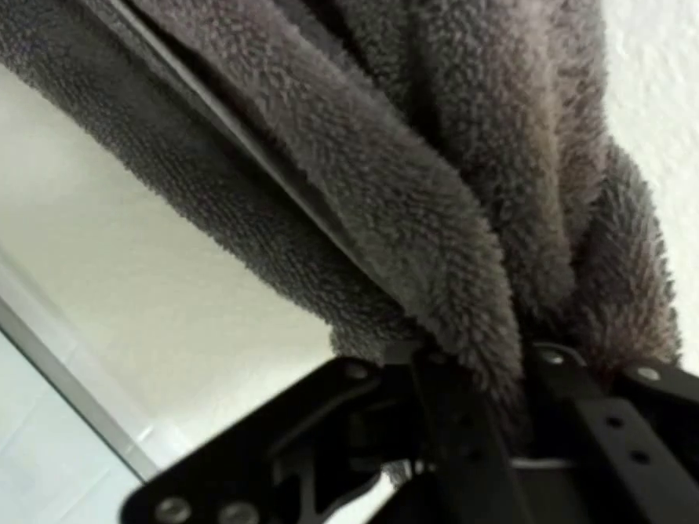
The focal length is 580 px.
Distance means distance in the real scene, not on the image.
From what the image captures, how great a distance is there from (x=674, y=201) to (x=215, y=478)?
288 mm

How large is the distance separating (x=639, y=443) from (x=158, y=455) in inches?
22.80

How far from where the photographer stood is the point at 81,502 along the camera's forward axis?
0.69m

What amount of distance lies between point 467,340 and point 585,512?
0.05 meters

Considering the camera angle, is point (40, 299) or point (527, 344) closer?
point (527, 344)

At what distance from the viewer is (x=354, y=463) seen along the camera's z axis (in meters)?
0.12

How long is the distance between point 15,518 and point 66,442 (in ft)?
0.78

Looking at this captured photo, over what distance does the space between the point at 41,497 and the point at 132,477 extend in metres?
0.20

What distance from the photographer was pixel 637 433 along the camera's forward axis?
0.09 m

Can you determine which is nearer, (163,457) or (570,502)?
(570,502)

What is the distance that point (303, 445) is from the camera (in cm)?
9.9

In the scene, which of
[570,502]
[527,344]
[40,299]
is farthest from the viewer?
[40,299]

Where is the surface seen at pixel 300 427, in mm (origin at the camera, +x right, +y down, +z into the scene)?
(-9, 29, 102)

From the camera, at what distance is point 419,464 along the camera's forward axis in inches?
4.63

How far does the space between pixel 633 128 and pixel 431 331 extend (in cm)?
21.3

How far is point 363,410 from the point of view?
115 millimetres

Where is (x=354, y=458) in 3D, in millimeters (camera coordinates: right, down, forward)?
(1, 42, 122)

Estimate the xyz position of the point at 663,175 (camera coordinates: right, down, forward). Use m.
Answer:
(0.161, -0.044, 0.291)

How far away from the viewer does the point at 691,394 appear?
11.1 cm

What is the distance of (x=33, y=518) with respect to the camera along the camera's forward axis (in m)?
0.77

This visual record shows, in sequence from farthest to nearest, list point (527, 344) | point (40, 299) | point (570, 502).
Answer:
1. point (40, 299)
2. point (527, 344)
3. point (570, 502)

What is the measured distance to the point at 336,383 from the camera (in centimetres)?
11.5

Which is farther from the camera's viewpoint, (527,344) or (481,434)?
(527,344)
